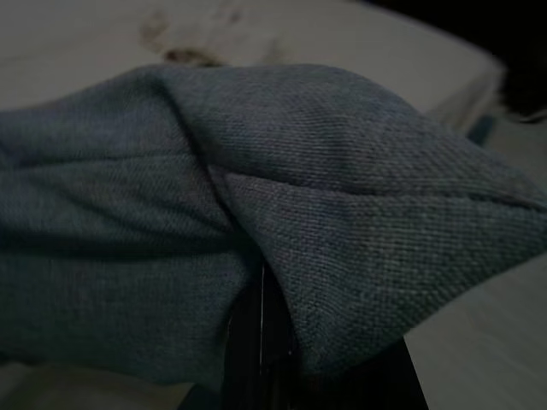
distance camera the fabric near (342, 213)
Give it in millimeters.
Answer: about 64mm
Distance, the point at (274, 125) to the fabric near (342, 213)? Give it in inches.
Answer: about 1.0in
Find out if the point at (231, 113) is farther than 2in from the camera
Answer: yes
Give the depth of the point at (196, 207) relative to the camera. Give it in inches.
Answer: about 3.8in
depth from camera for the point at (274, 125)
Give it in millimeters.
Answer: about 76mm
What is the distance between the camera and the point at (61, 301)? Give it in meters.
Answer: about 0.113m
